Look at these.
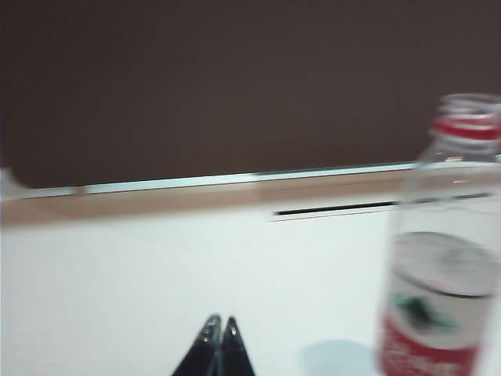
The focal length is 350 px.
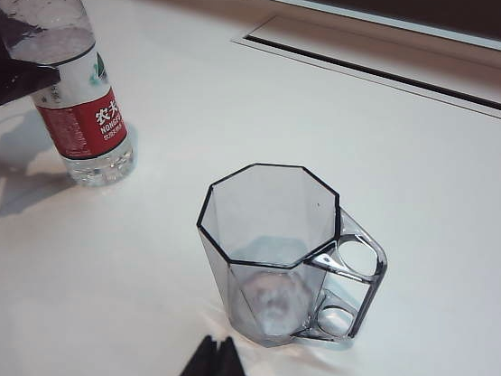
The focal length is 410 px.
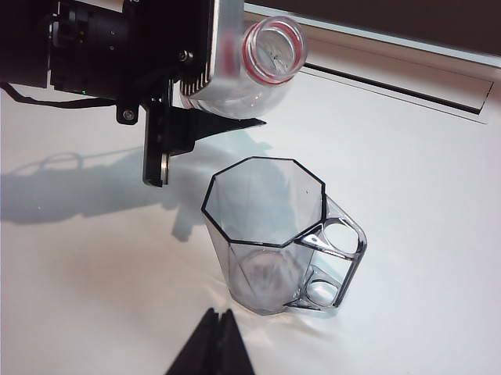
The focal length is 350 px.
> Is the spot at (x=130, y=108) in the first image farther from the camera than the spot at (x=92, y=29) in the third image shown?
yes
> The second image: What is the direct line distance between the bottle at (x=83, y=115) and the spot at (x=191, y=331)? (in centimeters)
19.6 centimetres
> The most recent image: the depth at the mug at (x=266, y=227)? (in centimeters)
29.3 centimetres
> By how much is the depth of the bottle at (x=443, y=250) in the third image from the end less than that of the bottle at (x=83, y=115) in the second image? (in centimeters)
15.2 centimetres
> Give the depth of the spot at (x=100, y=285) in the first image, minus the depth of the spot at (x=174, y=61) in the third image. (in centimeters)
20.2 centimetres
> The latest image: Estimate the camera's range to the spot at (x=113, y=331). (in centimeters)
27.0 centimetres
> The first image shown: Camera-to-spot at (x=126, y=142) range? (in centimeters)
57.5 centimetres
